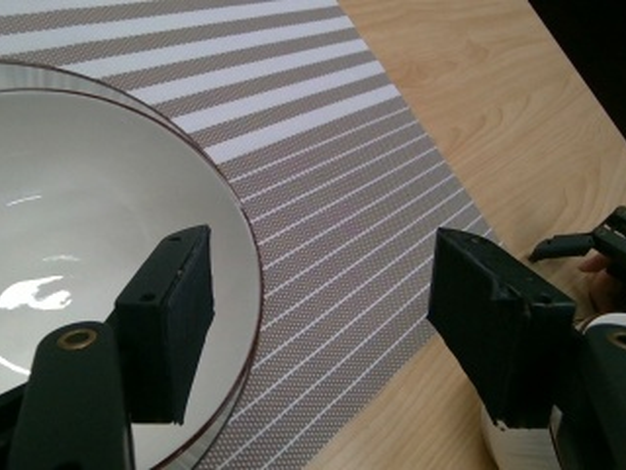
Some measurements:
**Question:** The point at (470, 151) — depth (centimeters)? No need to be exact. Answer in JSON.
**Answer:** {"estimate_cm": 36}

**Question:** For this image, is the point at (556, 220) less than 70 centimetres away from the camera? Answer in JSON.
**Answer:** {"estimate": true}

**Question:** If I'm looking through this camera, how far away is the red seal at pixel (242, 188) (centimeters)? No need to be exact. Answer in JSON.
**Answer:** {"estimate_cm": null}

**Question:** Find the distance between the placemat at pixel (331, 185) and the camera. (Unit: centimeters) No need to be exact. Answer in JSON.
**Answer:** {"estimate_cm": 27}

**Question:** Is a bowl in the frame? Answer in JSON.
**Answer:** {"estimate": true}

